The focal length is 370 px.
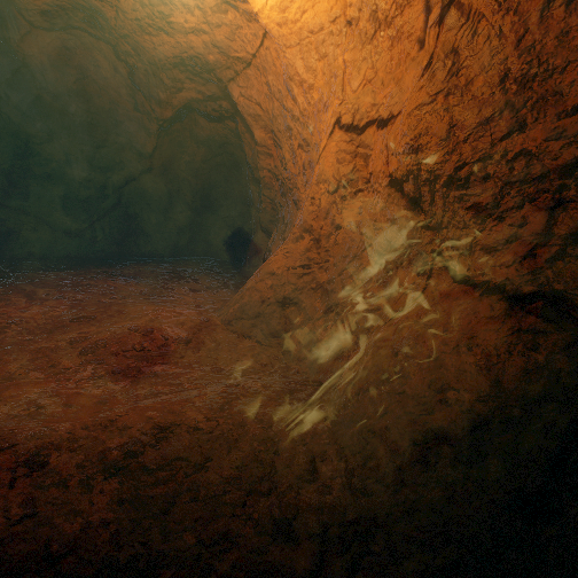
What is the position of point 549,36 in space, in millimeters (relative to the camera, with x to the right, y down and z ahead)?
(1354, -1315, 1833)

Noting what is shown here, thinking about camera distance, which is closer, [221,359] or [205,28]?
[221,359]

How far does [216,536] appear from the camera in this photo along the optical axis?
1.49 metres

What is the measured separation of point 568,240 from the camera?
5.53ft

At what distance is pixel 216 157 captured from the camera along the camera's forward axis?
8747 mm

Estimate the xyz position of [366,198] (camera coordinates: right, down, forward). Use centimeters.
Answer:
(77, -91, 362)

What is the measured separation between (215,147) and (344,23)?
16.8ft

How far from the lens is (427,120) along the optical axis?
245 centimetres

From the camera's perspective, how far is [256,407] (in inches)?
92.6

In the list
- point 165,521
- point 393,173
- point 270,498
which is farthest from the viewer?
point 393,173

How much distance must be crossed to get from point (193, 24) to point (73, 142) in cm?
402

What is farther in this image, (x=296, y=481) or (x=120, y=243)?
(x=120, y=243)

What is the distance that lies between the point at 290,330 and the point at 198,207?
19.9 ft

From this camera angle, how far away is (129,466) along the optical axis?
1746 millimetres

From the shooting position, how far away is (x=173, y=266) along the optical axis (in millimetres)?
7549

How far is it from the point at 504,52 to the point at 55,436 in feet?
10.6

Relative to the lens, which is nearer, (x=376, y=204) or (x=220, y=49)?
(x=376, y=204)

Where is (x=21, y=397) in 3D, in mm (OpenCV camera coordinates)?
(-1757, 702, 2438)

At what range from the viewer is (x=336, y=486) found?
1.80 metres

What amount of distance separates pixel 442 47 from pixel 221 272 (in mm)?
6043

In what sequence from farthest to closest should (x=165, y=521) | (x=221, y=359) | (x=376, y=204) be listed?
(x=221, y=359), (x=376, y=204), (x=165, y=521)

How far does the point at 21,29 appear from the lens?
616cm

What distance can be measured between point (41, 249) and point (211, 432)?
24.1 ft
